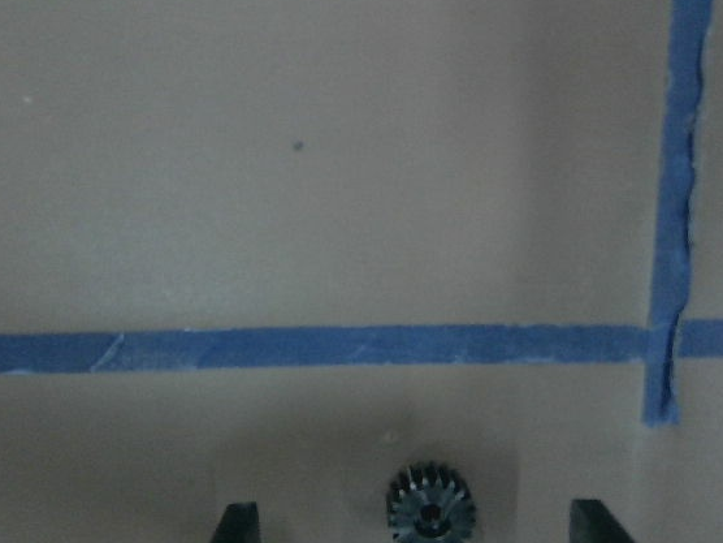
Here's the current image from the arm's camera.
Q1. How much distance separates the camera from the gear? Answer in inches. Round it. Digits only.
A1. 6

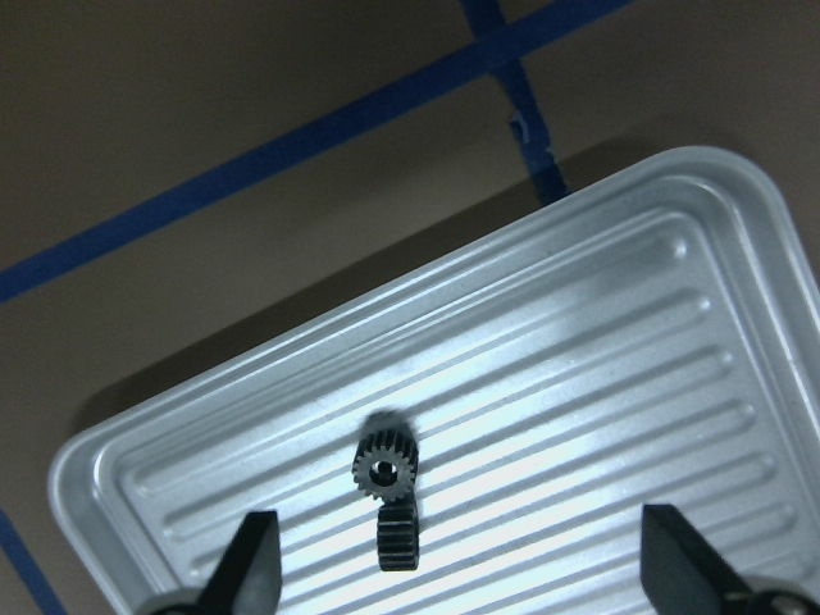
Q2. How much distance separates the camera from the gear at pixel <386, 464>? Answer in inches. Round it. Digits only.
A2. 8

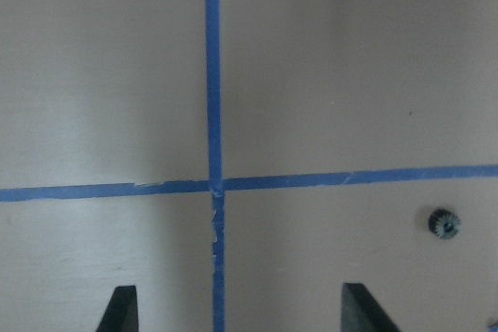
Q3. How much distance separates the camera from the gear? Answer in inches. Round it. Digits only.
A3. 13

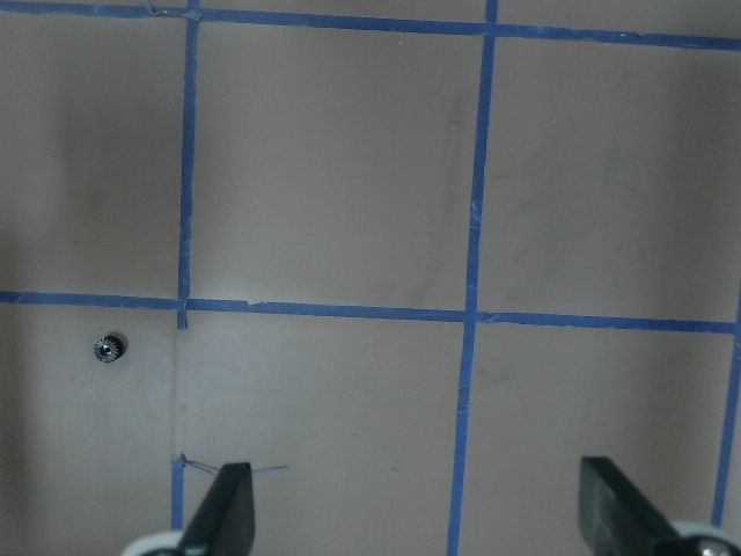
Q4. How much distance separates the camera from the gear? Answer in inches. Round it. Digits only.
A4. 18

